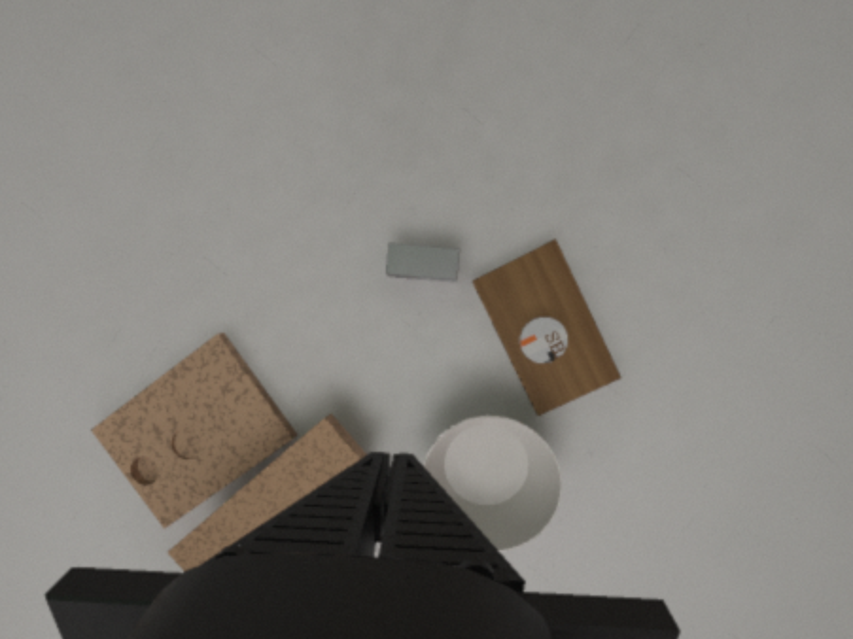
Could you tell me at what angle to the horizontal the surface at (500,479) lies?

Approximately 0 deg

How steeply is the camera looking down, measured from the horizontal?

Approximately 86 deg

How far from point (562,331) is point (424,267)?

Approximately 12 cm

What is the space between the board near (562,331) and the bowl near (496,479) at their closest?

Approximately 2 cm

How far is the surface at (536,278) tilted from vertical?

Approximately 90 deg

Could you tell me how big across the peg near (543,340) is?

Approximately 4 cm

